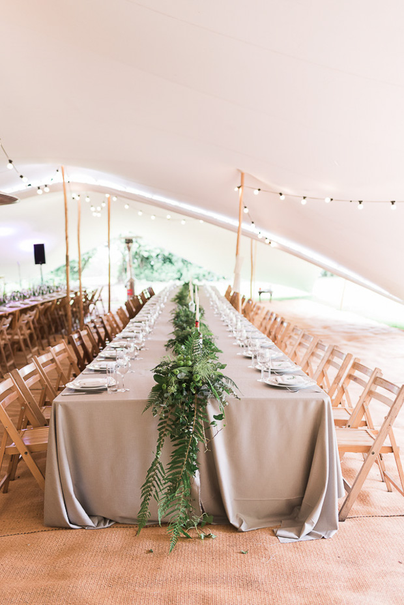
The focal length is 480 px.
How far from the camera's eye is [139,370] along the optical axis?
3332 millimetres

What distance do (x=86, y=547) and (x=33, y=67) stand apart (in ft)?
14.0

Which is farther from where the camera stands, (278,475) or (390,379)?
(390,379)

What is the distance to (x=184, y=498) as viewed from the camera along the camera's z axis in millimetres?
2580

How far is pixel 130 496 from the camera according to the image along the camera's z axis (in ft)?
8.76

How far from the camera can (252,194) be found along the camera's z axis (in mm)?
7816

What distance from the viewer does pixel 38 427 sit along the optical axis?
3166mm

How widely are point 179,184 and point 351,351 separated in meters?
4.19

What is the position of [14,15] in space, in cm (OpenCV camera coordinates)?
(-148, -226, 376)

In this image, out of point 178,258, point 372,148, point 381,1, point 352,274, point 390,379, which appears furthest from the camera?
point 178,258

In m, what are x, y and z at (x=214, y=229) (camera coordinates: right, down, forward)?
(0.39, -2.34, 15.33)

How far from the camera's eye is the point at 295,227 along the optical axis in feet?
27.7

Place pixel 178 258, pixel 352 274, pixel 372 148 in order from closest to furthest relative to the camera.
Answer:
pixel 372 148
pixel 352 274
pixel 178 258

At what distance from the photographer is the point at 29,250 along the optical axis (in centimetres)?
1357

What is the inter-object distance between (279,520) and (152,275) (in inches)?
737

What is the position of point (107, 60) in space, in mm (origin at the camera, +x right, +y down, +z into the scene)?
(-816, -2083, 4094)

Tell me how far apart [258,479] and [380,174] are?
3001 millimetres

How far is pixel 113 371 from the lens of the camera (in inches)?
113

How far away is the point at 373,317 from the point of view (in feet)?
44.2

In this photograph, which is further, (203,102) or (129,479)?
(203,102)

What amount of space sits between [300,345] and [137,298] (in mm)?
6902

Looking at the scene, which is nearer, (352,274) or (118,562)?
(118,562)

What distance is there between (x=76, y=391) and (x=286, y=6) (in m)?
2.44
